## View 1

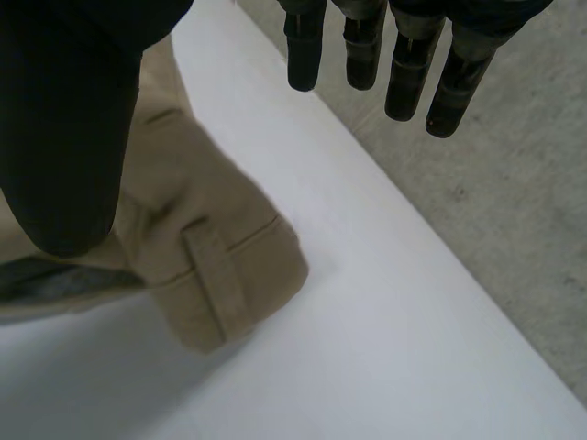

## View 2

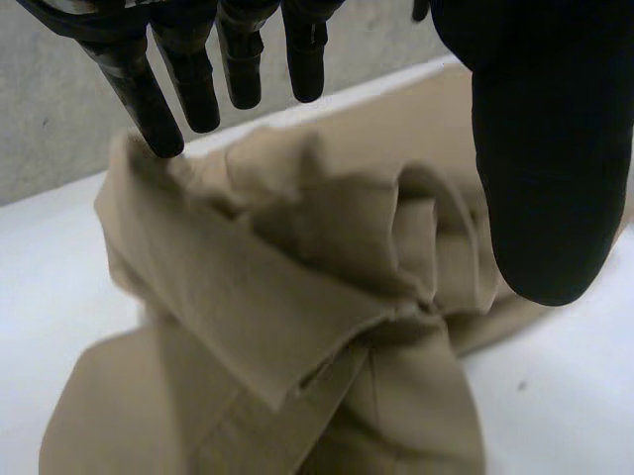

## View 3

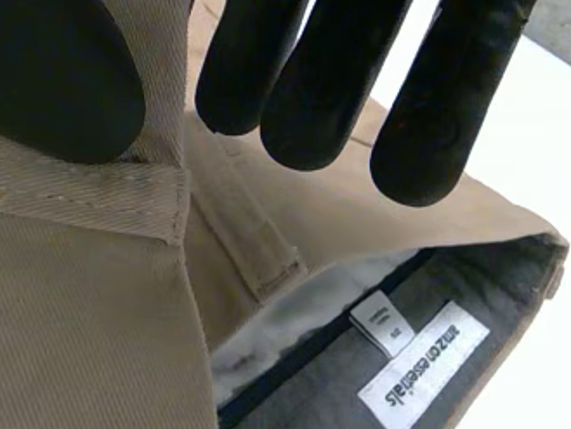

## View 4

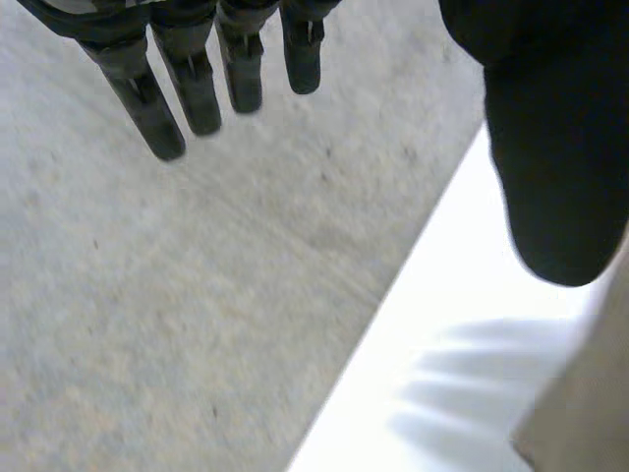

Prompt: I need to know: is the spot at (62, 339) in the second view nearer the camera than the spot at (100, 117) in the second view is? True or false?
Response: True

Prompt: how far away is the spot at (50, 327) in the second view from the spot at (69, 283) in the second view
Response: Approximately 6.3 cm

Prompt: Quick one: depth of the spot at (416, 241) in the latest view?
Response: Approximately 52.9 cm

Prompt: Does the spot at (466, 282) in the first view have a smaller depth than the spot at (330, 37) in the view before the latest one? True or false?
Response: False

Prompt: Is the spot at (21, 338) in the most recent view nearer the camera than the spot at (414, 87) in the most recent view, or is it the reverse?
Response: The spot at (21, 338) in the most recent view

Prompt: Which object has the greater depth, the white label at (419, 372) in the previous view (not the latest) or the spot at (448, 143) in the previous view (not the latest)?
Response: The white label at (419, 372) in the previous view (not the latest)

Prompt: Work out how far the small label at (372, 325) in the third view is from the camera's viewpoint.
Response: Approximately 23.2 cm

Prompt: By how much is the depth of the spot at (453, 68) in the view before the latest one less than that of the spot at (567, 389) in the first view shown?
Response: 43.7 cm

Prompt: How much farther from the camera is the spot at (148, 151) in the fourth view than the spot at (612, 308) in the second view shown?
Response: 18.1 cm

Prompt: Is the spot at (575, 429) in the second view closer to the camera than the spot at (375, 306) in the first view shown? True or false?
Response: True

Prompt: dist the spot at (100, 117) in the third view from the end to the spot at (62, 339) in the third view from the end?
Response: Approximately 48.4 cm

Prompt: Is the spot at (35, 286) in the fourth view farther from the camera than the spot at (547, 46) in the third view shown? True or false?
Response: False

